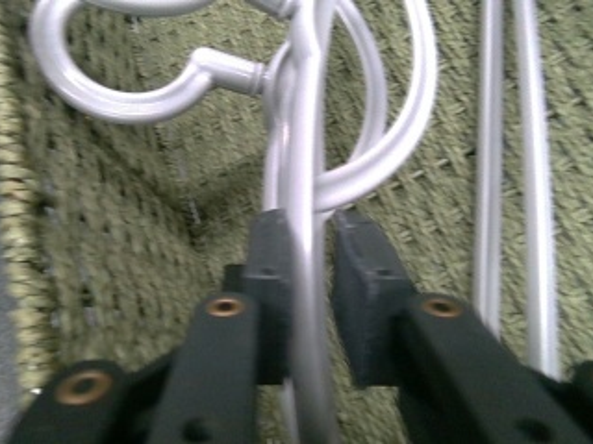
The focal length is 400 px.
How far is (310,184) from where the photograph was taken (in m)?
0.10

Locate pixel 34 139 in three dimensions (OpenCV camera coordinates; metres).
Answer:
(-0.070, -0.022, 0.101)

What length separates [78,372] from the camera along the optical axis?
0.06 metres

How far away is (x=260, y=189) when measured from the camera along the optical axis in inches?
7.99

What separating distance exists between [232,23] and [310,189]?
0.591 feet

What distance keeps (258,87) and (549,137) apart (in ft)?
0.47

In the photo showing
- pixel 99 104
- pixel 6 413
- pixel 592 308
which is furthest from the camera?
pixel 6 413

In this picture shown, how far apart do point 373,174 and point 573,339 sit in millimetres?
121

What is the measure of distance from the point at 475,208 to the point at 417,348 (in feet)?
0.44

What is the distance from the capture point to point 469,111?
196 mm

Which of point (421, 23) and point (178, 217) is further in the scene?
point (178, 217)

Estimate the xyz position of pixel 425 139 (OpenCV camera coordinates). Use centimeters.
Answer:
(6.1, -4.0, 19.7)

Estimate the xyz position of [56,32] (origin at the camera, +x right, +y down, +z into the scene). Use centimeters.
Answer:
(-6.1, -4.8, 9.7)

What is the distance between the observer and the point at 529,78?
0.636ft

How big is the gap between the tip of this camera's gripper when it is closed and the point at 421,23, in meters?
0.09

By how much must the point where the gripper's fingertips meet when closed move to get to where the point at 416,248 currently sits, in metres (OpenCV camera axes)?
(0.051, 0.006, 0.070)

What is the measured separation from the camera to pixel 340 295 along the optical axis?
0.09 meters

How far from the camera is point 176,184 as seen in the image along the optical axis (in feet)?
0.69

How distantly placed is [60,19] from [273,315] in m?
0.09

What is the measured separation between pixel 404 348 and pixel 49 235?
83 millimetres

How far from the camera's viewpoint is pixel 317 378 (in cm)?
8.3

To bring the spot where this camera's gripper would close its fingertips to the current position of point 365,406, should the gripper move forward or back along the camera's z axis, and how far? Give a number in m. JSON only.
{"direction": "forward", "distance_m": 0.055}

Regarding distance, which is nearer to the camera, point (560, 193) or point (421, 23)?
point (421, 23)

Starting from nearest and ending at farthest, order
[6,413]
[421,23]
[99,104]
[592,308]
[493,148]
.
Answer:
[99,104]
[421,23]
[592,308]
[493,148]
[6,413]

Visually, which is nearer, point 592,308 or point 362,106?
point 592,308

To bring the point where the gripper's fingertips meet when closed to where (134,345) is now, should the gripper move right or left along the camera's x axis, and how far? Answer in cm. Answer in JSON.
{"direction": "left", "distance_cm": 4.4}

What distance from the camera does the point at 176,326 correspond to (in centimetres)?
13.7
